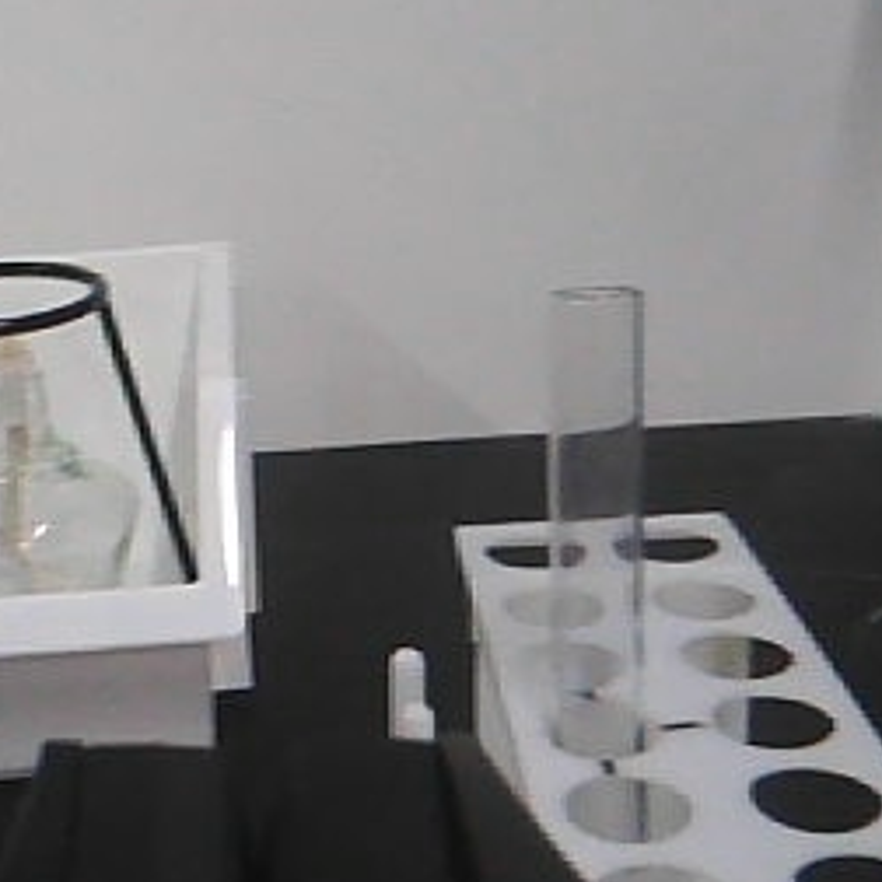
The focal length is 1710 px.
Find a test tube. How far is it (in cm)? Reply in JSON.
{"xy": [593, 456], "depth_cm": 35.3}
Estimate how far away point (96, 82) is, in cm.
73.0
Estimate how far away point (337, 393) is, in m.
0.774
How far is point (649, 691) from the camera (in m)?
0.360
